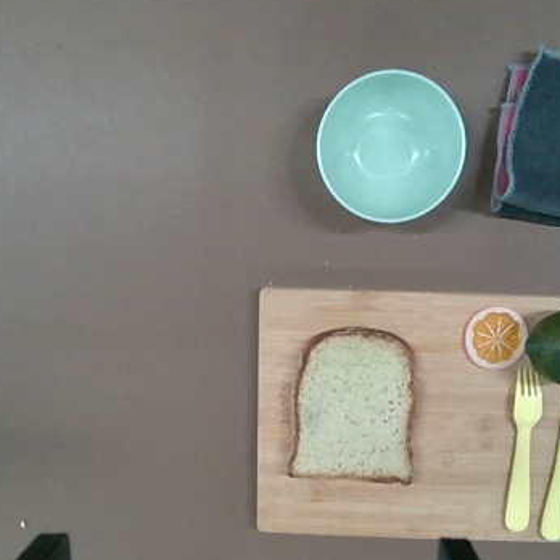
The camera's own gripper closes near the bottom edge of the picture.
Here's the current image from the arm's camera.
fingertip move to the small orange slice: Right: 190 mm, up: 8 mm, forward: 400 mm
